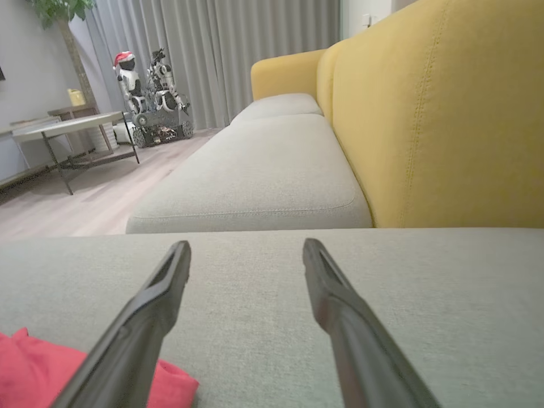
depth reading for the spot at (63, 87) ... 286.3 cm
the spot at (504, 24) / the spot at (63, 87) distance ... 370.9 cm
measured depth of the spot at (275, 281) ... 29.8 cm
the spot at (115, 203) camera range ... 164.6 cm
the spot at (225, 165) z distance from camera ... 76.8 cm
which farther the spot at (51, 120) vs the spot at (280, 284) ... the spot at (51, 120)
true distance the spot at (275, 281) to the spot at (280, 284) ... 0.7 cm
the spot at (504, 24) z-depth ... 37.7 cm
